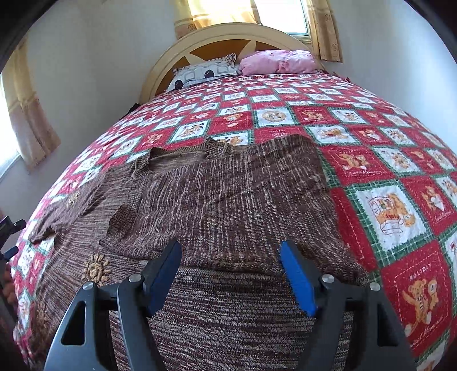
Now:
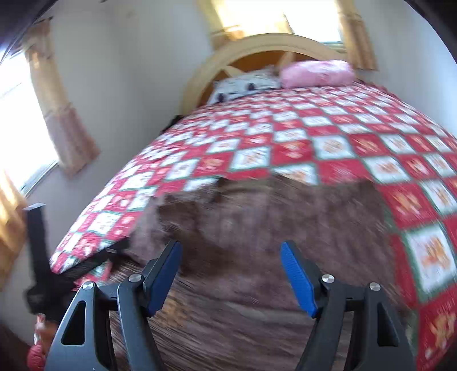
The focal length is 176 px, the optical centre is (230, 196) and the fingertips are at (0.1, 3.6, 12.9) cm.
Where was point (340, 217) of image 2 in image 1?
[269, 170]
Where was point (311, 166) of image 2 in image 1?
[247, 132]
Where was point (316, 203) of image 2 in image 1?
[241, 159]
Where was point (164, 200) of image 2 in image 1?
[105, 174]
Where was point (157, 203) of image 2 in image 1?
[98, 177]
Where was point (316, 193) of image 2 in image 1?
[242, 150]
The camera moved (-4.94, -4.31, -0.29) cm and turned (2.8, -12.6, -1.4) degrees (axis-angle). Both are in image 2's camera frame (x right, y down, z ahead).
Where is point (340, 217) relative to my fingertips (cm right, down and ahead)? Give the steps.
In image 1: (269, 170)
Lens distortion: too large to triangulate
Depth by eye ≈ 17.4 cm
Right of the camera ≈ 12.8 cm
Down from the camera ≈ 2.4 cm
From the fingertips = (right, down, depth) - fingertips = (12.8, 2.4, 17.4) - (0.1, 3.6, 12.9) = (12.7, -1.2, 4.5) cm
Would closing now pinch that exact spot? no
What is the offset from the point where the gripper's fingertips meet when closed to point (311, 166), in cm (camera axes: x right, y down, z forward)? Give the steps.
In image 1: (247, 132)
Lens distortion: small
Corrected for the turn = (247, 132) rotated by (-2.8, 12.6, 1.4) degrees = (288, 140)
Parallax in y = 140 - 166 = -26 px
Pixels from centre = 140 - 196 = -56 px
Depth = (focal length × move down - pixels from centre × move ahead) / parallax = (176 × (-4.31) - (-56) × (-0.29)) / (-26) = (-758.56 - 16.24) / (-26) = -774.8 / (-26) = 29.8 cm
Right of the camera ≈ 14.9 cm
Down from the camera ≈ -5.6 cm
From the fingertips = (right, down, depth) - fingertips = (14.9, -5.6, 29.8) - (0.1, 3.6, 12.9) = (14.8, -9.2, 16.9) cm
Would closing now pinch that exact spot? no
